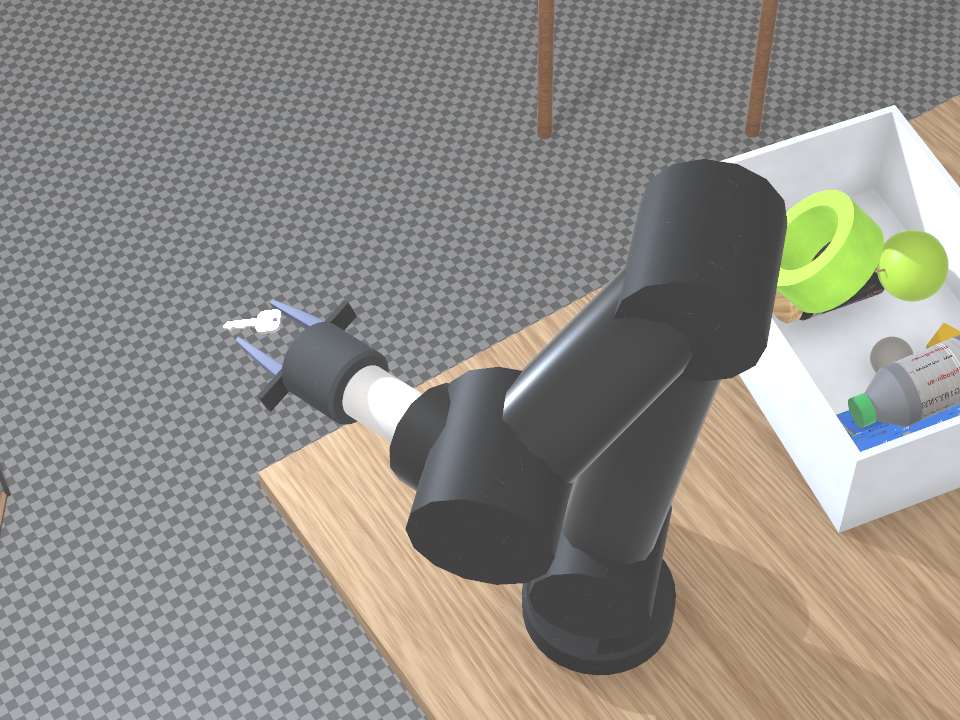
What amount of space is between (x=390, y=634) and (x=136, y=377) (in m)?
1.47

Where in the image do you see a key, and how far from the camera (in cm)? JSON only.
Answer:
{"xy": [260, 323], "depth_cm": 146.9}

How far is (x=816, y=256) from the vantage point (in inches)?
73.61

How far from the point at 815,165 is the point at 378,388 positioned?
0.75m

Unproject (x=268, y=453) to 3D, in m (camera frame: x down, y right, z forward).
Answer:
(0.150, -0.339, 2.963)

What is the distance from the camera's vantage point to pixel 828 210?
1.81 meters

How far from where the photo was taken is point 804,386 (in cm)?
171.7

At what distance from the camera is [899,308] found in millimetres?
1914

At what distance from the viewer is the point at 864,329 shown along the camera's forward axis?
1898 millimetres

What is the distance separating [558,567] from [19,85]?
225.0 cm

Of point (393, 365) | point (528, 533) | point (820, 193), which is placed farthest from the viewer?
point (393, 365)

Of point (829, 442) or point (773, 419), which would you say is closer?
point (829, 442)

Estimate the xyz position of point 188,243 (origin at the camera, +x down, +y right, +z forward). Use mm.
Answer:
(-204, -511, 3240)

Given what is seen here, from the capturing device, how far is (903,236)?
182.9cm

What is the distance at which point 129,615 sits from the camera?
278.6cm

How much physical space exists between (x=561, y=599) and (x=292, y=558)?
1304 mm

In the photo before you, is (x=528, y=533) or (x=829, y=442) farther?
(x=829, y=442)

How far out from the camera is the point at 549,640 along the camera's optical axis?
1.65 m
